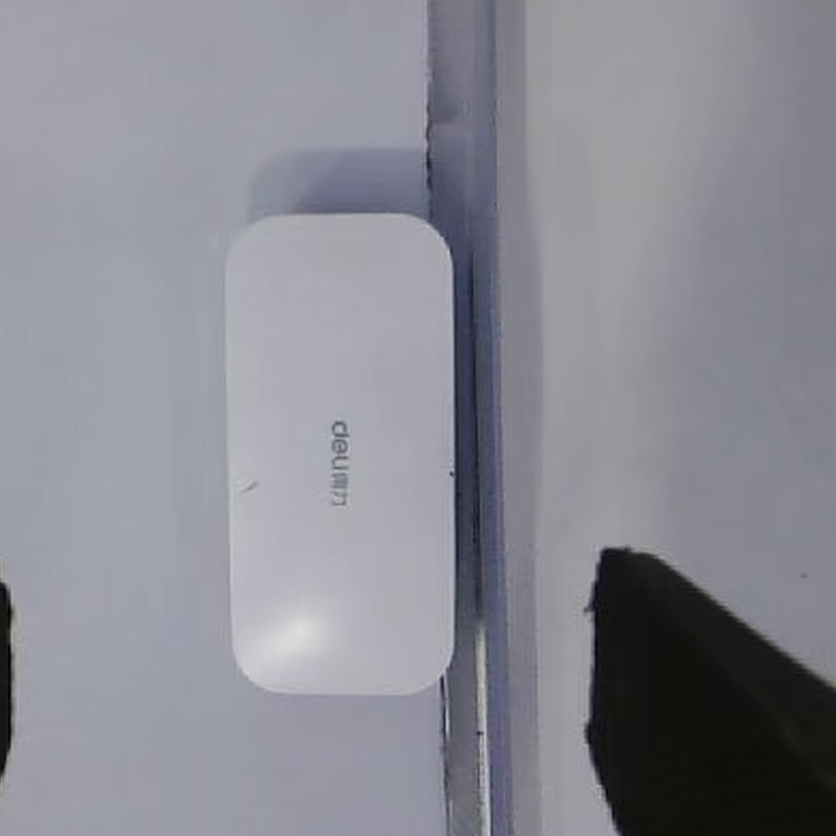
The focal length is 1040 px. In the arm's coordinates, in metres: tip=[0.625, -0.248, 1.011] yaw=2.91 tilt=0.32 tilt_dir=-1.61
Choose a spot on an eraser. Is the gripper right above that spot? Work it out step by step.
Eraser: pixel (340, 455)
Spot straight below the gripper: (320, 437)
Error right in the picture ≈ 0.004 m
Error up in the picture ≈ -0.005 m
Picture right, in the arm's axes = (cos(yaw), sin(yaw)) = (cos(2.91), sin(2.91)) = (-0.973, 0.230)
Picture up, in the arm's axes = (-sin(yaw), cos(yaw)) = (-0.230, -0.973)
Move = error right × picture right + error up × picture up = 0.004 × (-0.973, 0.230) + (-0.005) × (-0.230, -0.973) = (-0.003, 0.006) m
New position = tip + move = (0.625, -0.248) + (-0.003, 0.006) = (0.622, -0.242) m
Length of the move = √((-0.003)² + 0.006²) = 0.007 m
Lined up (within 0.02 m)? 0.007 < 0.02, so yes
